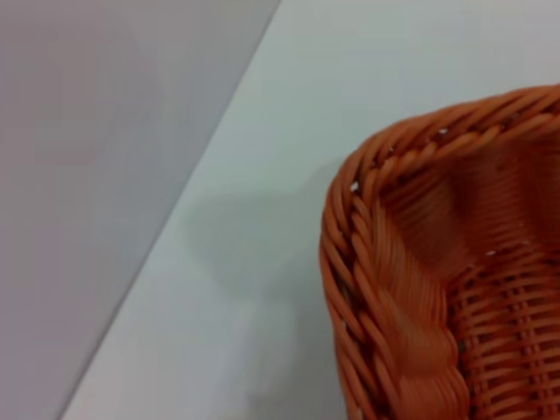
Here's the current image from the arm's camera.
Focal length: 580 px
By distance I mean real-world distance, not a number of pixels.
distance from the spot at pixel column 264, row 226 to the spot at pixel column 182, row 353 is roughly 8.5 cm
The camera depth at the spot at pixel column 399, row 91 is 33.7 cm.
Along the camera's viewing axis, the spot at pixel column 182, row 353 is 33.1 cm out.
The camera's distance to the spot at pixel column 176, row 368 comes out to 32.9 cm.
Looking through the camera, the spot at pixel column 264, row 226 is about 33.9 cm away.
